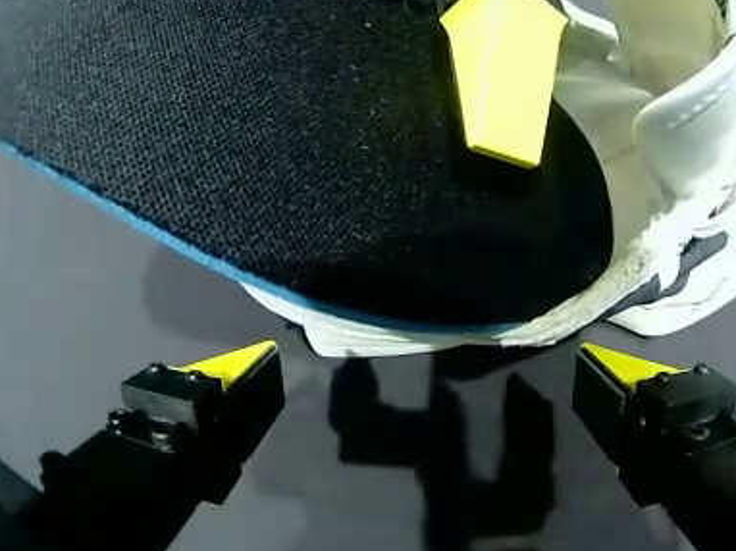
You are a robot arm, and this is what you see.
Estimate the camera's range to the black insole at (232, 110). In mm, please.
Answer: I'd estimate 61 mm.
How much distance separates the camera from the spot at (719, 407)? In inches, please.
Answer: 2.3 in from the camera.
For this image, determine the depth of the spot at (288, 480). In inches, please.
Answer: It's about 7.2 in away.
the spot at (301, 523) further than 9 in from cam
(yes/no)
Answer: no
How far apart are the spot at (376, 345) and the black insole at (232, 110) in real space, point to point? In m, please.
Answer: About 0.132 m, straight-line.
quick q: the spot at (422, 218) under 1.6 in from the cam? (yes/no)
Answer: no
